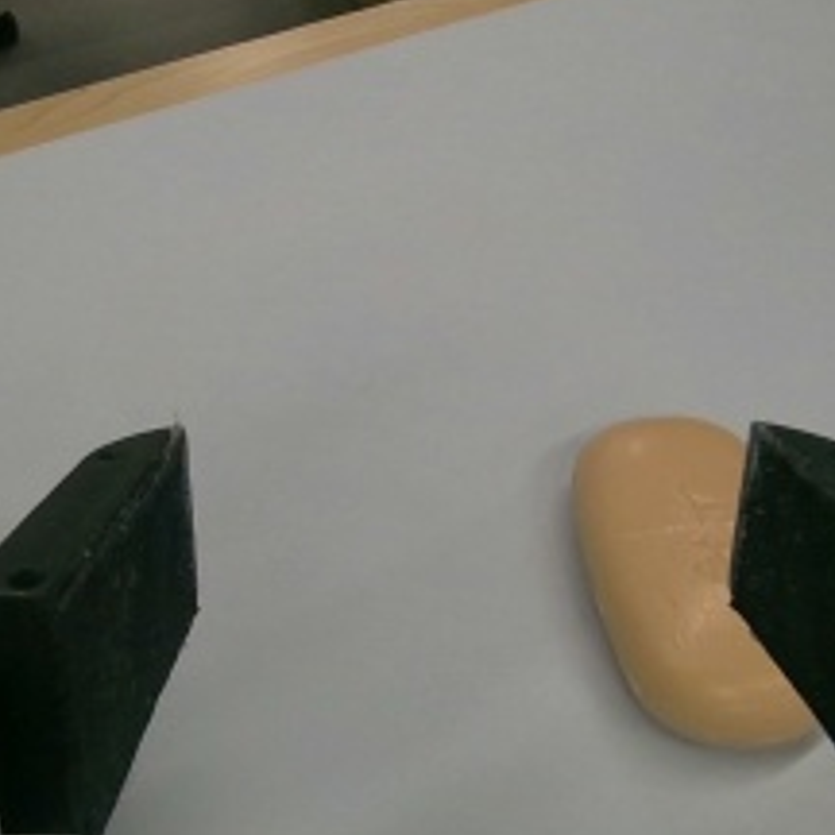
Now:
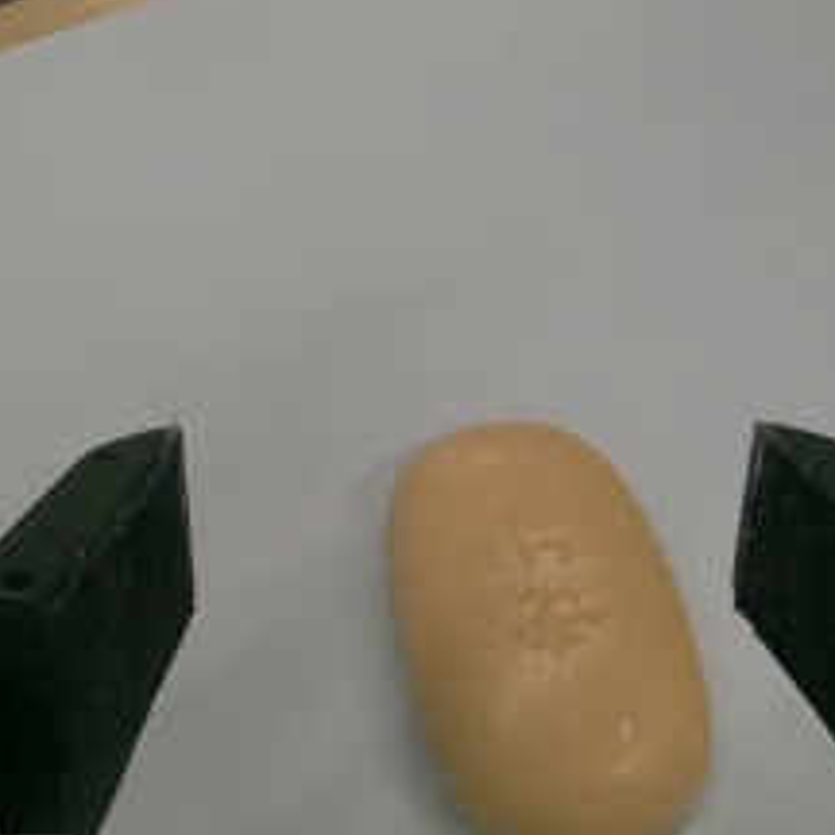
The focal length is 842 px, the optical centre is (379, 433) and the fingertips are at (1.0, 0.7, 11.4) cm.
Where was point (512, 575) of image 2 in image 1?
[688, 527]
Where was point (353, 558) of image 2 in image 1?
[537, 519]
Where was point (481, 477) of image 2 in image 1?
[654, 455]
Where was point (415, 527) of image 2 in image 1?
[602, 490]
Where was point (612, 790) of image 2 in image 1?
[771, 694]
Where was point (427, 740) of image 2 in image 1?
[616, 650]
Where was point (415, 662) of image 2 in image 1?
[606, 591]
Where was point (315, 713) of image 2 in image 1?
[514, 631]
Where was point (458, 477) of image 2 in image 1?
[636, 453]
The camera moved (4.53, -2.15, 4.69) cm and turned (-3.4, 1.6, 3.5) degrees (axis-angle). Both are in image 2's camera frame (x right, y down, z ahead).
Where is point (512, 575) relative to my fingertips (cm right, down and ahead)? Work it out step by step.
Same point in image 1: (688, 527)
Lens distortion: small
Without the rotation = (688, 527) rotated by (3.4, -1.6, -3.5) degrees = (664, 458)
Parallax in x = 664 − 512 = 152 px
Pixels from centre = 664 − 379 = 285 px
Depth = (focal length × move right − pixels from centre × move ahead) / parallax = (842 × 4.53 − 285 × 4.69) / 152 = (3814.26 − 1336.65) / 152 = 2477.61 / 152 = 16.3 cm
Right of the camera = (x − centre x) × depth / focal length = (512 − 379) × 16.3 / 842 = 2.6 cm
Down from the camera = (y − centre y) × depth / focal length = (575 − 433) × 16.3 / 842 = 2.7 cm
From the fingertips = (right, down, depth) − fingertips = (2.6, 2.7, 16.3) − (1.0, 0.7, 11.4) = (1.6, 2.0, 4.9) cm
Between the fingers? no
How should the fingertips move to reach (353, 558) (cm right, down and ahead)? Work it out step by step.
Same point in image 1: (537, 519)
Lens distortion: small
Without the rotation = (537, 519) rotated by (3.4, -1.6, -3.5) degrees = (516, 460)
Parallax in x = 516 − 353 = 163 px
Pixels from centre = 516 − 379 = 137 px
Depth = (focal length × move right − pixels from centre × move ahead) / parallax = (842 × 4.53 − 137 × 4.69) / 163 = (3814.26 − 642.53) / 163 = 3171.73 / 163 = 19.5 cm
Right of the camera = (x − centre x) × depth / focal length = (353 − 379) × 19.5 / 842 = -0.6 cm
Down from the camera = (y − centre y) × depth / focal length = (558 − 433) × 19.5 / 842 = 2.9 cm
From the fingertips = (right, down, depth) − fingertips = (-0.6, 2.9, 19.5) − (1.0, 0.7, 11.4) = (-1.6, 2.2, 8.1) cm
Between the fingers? no
